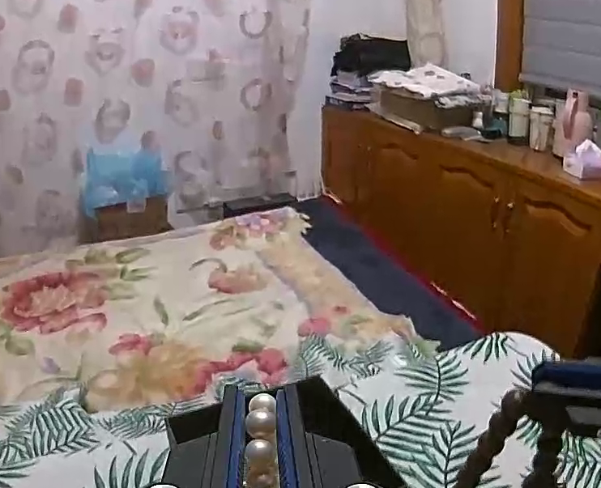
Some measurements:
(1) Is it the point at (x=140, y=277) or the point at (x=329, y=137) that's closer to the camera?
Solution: the point at (x=140, y=277)
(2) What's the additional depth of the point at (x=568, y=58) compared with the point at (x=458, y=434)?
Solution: 126 cm
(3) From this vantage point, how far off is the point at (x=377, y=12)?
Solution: 230 cm
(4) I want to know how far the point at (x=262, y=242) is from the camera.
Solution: 143 cm
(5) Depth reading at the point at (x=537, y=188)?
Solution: 141 cm
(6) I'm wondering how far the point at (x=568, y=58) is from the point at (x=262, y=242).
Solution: 140 cm
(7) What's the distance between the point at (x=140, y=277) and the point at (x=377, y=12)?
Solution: 184 cm
